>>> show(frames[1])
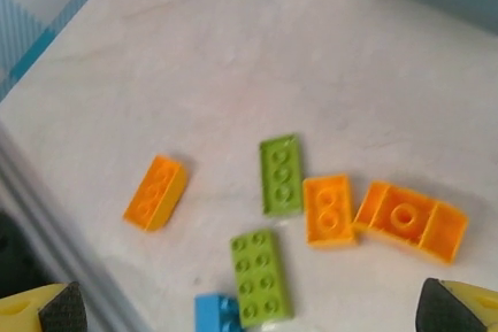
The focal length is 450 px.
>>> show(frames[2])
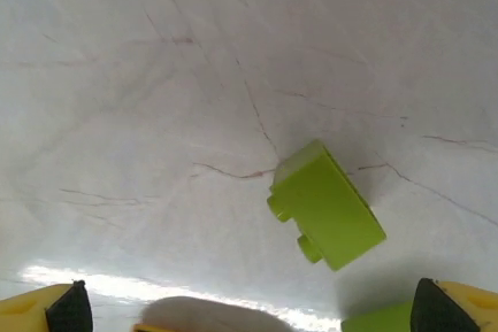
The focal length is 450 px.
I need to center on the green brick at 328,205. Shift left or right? right
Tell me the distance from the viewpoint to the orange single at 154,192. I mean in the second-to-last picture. roughly 39.5 centimetres
